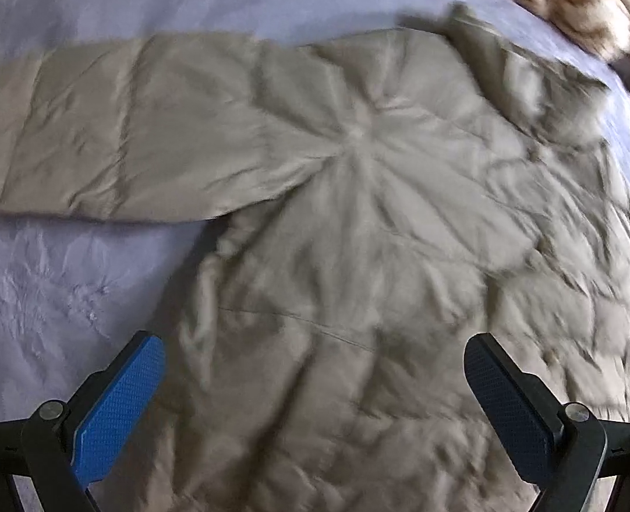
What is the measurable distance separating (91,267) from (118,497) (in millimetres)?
143

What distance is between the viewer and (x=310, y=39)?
28.4 cm

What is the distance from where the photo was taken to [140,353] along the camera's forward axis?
0.095 m

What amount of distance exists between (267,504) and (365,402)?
0.076 meters

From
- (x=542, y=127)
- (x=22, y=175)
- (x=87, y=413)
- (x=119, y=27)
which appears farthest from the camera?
(x=542, y=127)

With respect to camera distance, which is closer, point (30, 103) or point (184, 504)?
point (184, 504)

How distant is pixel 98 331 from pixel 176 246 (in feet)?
0.247

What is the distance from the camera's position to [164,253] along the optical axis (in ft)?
0.703

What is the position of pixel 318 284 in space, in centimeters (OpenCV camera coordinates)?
(0.2, 1.6, 20.8)

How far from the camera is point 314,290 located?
206 millimetres

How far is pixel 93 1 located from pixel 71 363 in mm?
328

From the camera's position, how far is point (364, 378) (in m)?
0.186

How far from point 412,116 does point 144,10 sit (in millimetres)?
266

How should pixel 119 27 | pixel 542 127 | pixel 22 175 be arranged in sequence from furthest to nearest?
pixel 542 127
pixel 119 27
pixel 22 175

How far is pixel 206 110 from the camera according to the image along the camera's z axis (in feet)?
0.727

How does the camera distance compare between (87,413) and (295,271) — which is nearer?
(87,413)

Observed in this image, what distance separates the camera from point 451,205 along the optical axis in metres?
0.249

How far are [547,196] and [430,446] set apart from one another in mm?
249

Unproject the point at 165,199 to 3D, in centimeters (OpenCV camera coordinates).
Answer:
(-9.1, -3.4, 20.5)

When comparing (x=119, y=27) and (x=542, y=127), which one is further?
(x=542, y=127)

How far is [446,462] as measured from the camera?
6.61 inches

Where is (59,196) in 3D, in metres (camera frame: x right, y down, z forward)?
(-0.166, -0.035, 0.188)

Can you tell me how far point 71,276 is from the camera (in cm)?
19.6
